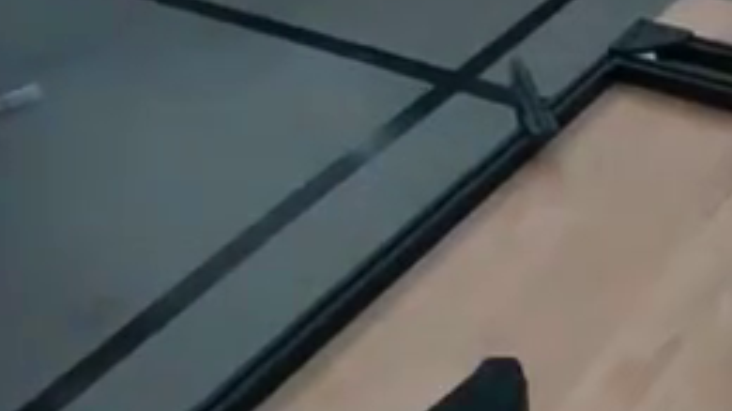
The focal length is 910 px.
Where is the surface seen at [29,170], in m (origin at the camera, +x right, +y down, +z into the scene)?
(-0.794, -0.082, 2.448)

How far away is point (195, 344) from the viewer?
1802 millimetres

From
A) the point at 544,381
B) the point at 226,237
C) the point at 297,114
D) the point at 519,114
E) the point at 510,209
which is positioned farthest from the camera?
the point at 297,114

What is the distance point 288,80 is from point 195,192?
47.6 cm

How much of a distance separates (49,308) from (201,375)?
438 mm

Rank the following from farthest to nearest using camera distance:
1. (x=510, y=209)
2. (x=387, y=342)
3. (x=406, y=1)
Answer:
1. (x=406, y=1)
2. (x=510, y=209)
3. (x=387, y=342)

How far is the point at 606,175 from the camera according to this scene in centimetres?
72.9

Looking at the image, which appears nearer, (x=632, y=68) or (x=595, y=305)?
(x=595, y=305)

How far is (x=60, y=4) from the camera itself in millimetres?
3200

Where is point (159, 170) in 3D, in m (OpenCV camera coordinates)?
(-0.469, -0.080, 2.306)

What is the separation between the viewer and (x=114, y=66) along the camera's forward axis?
9.112 feet

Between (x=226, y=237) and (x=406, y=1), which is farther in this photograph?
(x=406, y=1)

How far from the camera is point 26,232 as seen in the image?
222.9cm

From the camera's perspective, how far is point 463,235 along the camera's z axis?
28.05 inches

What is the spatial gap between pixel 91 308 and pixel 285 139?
1.982 ft

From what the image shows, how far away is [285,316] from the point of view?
180.2 cm

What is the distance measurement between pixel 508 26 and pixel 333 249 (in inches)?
36.99

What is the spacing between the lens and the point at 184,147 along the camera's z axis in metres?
2.362

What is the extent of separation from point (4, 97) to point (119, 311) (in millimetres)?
1065

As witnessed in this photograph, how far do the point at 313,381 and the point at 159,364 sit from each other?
121.7 centimetres

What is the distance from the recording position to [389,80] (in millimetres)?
2411

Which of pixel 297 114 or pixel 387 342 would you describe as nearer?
pixel 387 342

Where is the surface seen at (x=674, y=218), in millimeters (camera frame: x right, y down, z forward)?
(235, 9, 670)
